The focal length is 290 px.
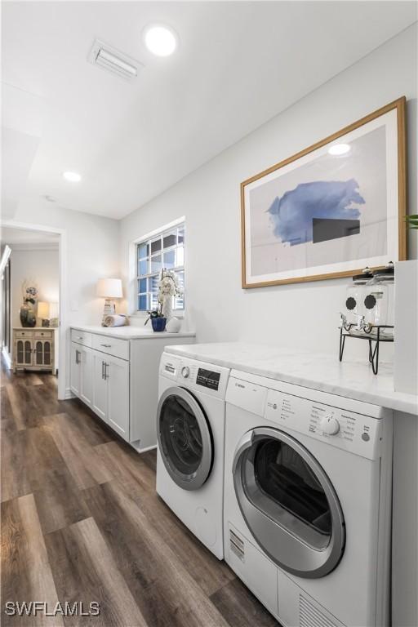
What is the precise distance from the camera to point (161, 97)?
1796 mm

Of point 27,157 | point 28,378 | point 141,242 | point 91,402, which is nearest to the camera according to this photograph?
point 27,157

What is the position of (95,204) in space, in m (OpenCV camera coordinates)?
(-1.42, -1.36, 3.60)

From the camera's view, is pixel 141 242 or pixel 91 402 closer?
pixel 91 402

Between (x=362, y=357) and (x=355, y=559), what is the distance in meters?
0.90

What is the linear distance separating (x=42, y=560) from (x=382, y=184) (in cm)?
236

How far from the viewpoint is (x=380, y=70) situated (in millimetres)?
1424

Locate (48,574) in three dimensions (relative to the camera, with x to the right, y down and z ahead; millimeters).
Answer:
(-690, 1122, 1243)

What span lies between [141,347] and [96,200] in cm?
214

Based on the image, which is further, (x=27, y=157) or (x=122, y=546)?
(x=27, y=157)

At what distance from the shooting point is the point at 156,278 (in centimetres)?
361

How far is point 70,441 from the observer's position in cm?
250

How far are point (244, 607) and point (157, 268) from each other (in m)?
3.08

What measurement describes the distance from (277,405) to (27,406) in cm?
341

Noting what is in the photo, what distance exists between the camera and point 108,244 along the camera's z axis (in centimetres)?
407

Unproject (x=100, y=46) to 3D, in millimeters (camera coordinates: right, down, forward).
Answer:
(-544, -1331, 1443)

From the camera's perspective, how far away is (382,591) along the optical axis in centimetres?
80

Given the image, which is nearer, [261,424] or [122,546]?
[261,424]

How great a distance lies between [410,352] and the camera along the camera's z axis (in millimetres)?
829

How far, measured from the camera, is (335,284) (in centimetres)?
162

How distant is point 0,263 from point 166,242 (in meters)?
4.92

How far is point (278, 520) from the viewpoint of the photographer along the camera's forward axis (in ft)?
3.43

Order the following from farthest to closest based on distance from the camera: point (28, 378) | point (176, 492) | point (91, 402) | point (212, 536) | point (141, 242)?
point (28, 378) > point (141, 242) > point (91, 402) > point (176, 492) > point (212, 536)
